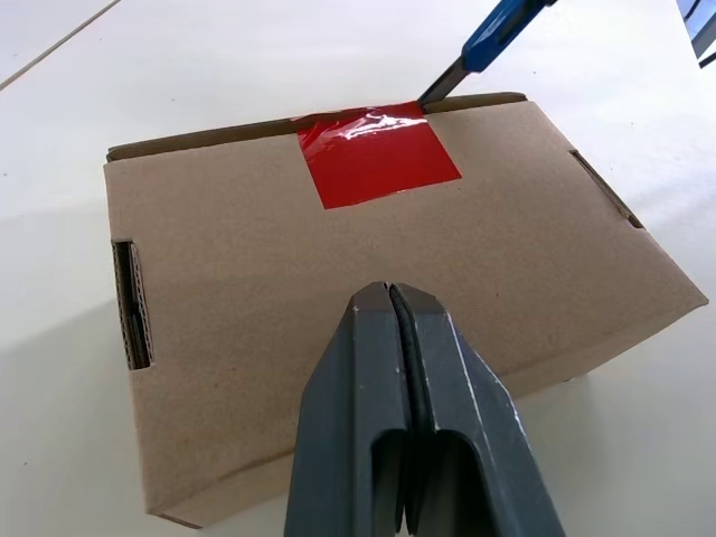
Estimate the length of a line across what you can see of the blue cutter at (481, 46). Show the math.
Real size: about 1.1 cm
Endpoints: (472, 36), (493, 59)
Apparent size = sqrt((493 - 472)^2 + (59 - 36)^2) = 31 px
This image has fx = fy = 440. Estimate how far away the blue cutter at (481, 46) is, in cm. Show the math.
Depth = focal length * real size / apparent size = 440 * 1.1 / 31 = 15.6 cm
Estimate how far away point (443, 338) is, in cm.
6.9
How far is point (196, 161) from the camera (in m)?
0.129
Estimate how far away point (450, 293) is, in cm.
11.1
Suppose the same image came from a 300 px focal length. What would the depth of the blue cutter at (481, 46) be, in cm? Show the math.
Depth = focal length * real size / apparent size = 300 * 1.1 / 31 = 10.6 cm
